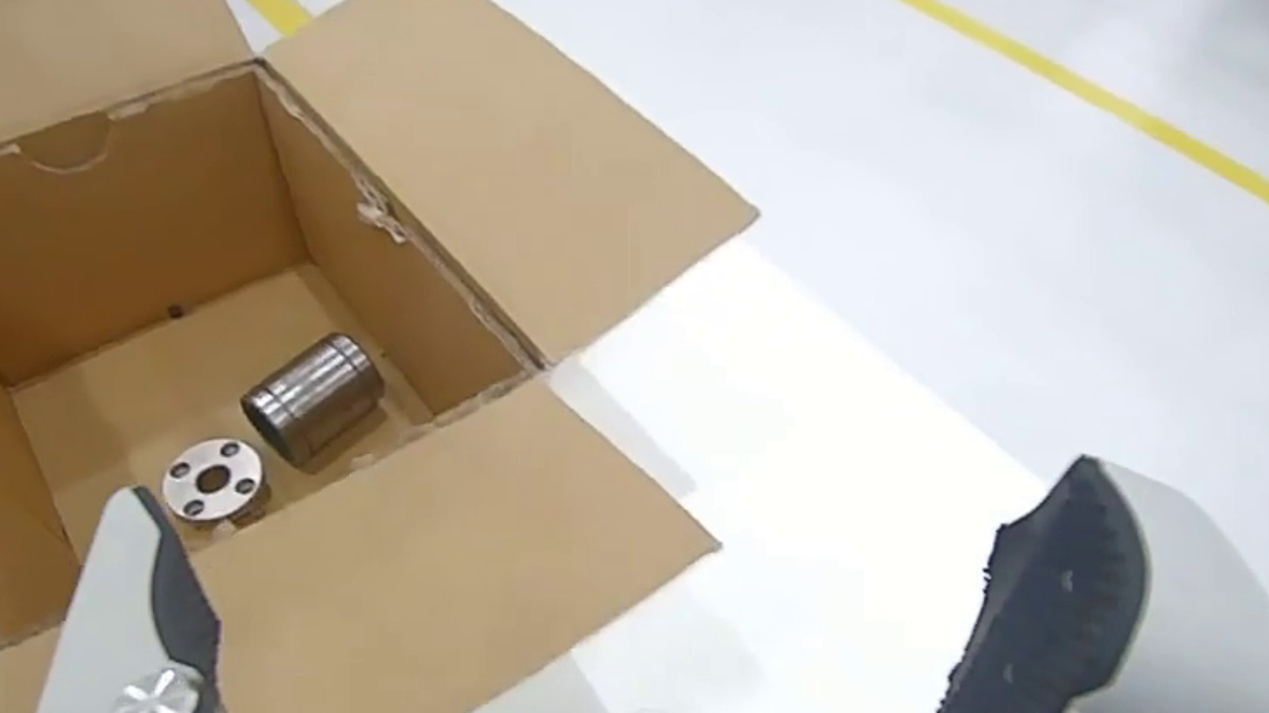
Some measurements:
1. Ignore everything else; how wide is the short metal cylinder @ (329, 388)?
That'd be about 2.1 in.
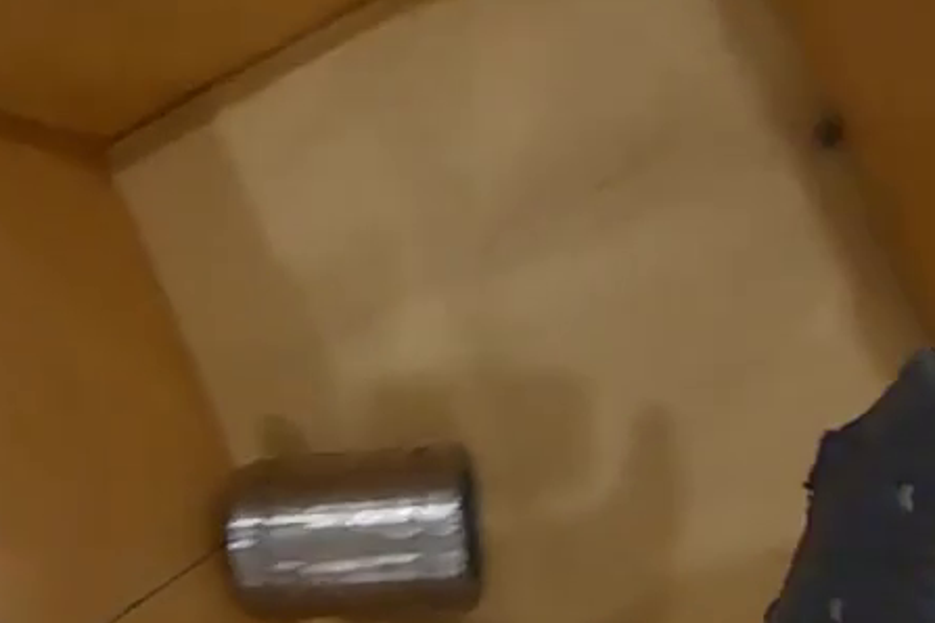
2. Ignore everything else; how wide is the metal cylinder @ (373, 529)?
That'd be about 1.9 in.
